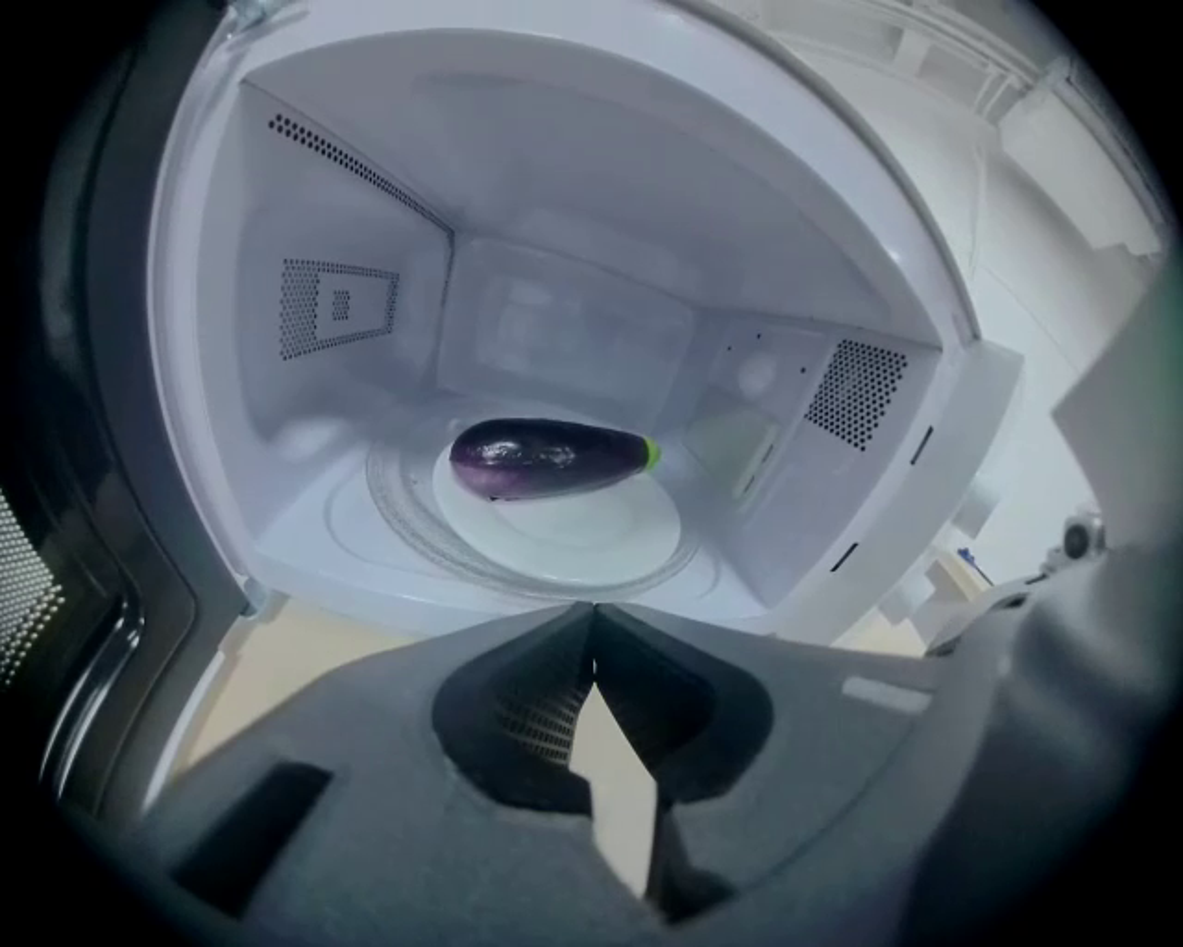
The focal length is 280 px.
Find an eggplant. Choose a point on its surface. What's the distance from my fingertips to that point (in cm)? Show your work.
Where the fingertips would meet: at (608, 597), depth ≈ 11.0 cm
Eggplant: at (549, 457), depth ≈ 15.1 cm
Ahead = object depth - fingertip depth = 15.1 - 11.0 = 4.1 cm
Right of the fingertips ≈ -3.0 cm
Down from the fingertips ≈ -5.9 cm
Distance = sqrt(ahead^2 + right^2 + down^2) = sqrt(4.1^2 + (-3.0)^2 + (-5.9)^2) = 7.8 cm
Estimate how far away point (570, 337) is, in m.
0.30
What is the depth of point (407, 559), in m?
0.11
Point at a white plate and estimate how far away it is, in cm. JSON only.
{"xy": [572, 537], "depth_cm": 15.6}
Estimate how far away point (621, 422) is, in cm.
36.2
